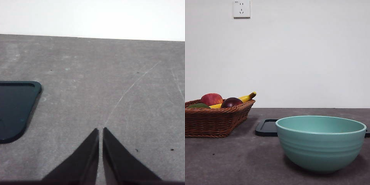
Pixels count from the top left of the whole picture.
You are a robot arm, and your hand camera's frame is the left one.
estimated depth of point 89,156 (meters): 0.084
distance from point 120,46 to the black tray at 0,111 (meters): 0.460
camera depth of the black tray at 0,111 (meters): 0.309
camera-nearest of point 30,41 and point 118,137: point 118,137
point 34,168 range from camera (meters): 0.227
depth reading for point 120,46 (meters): 0.631
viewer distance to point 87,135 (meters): 0.274
